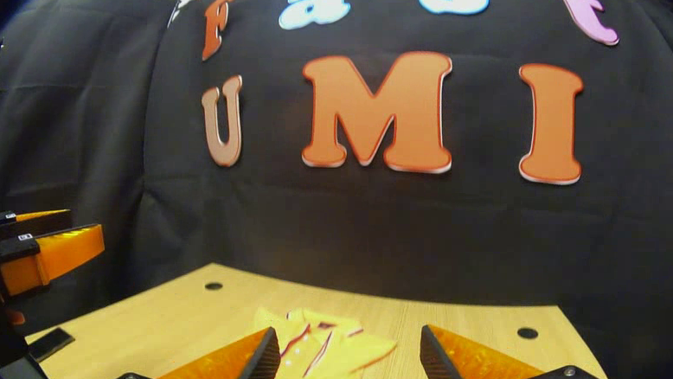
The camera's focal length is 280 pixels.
From the camera's viewpoint, the closer of the wooden table at (168, 316) and the spot at pixel (354, 348) is the spot at pixel (354, 348).
The estimated depth of the spot at pixel (511, 61) from the camera is 47.7 cm.
Of the spot at pixel (272, 303) and the spot at pixel (459, 61), the more remote from the camera is the spot at pixel (272, 303).
The depth of the spot at pixel (274, 307) is 63.1 cm.
The picture puts the spot at pixel (345, 343) at a depth of 46.4 cm.
The spot at pixel (150, 50) lies at roughly 79.6 cm from the camera.
The spot at pixel (459, 61) lies at a distance from the wooden table at (168, 316) of about 97.2 cm.
Between the spot at pixel (511, 61) and the spot at pixel (345, 343), the distance is 78.1 cm.
